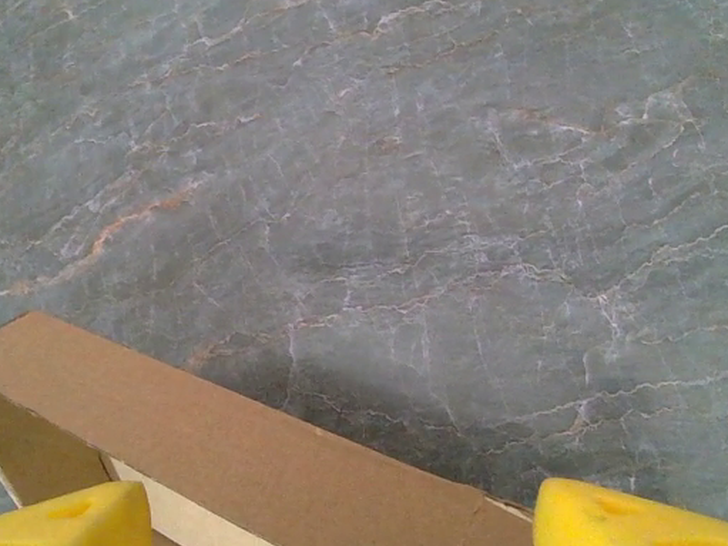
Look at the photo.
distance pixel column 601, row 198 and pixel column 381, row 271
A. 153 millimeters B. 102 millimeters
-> B
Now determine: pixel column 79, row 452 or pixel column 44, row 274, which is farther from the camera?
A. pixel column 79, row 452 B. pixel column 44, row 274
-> B
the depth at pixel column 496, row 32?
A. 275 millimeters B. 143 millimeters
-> A
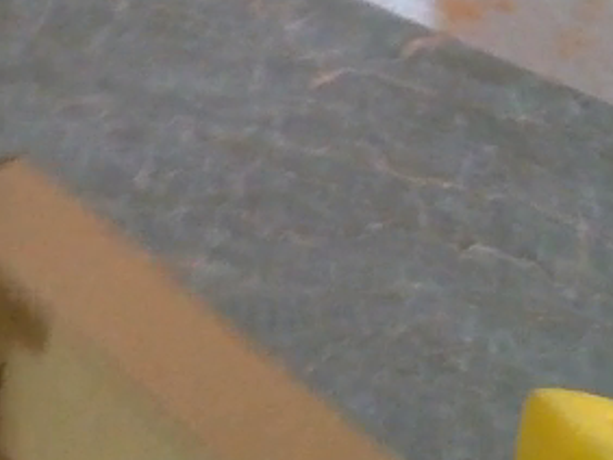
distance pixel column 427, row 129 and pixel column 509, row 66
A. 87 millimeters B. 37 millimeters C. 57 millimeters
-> A
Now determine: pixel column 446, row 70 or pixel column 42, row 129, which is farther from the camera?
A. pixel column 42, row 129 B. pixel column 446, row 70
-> B
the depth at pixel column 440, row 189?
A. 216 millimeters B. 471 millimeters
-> B
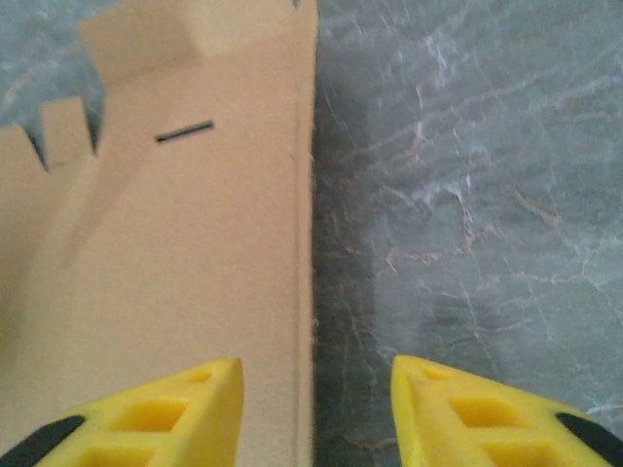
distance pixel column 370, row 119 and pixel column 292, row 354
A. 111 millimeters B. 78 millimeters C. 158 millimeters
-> A
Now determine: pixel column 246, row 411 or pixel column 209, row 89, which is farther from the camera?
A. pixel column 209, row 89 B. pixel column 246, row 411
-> A
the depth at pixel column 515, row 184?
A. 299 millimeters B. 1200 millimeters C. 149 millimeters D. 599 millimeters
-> C
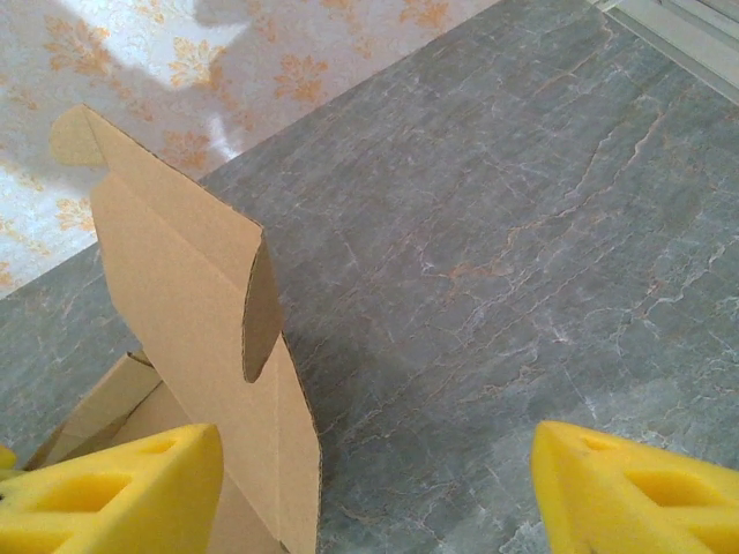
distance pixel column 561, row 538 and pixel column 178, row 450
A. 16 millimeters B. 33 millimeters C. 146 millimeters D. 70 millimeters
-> D
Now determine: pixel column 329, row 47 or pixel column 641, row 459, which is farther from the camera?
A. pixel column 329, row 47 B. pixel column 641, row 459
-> A
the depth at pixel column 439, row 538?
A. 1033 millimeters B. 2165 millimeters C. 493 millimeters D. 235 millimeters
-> D
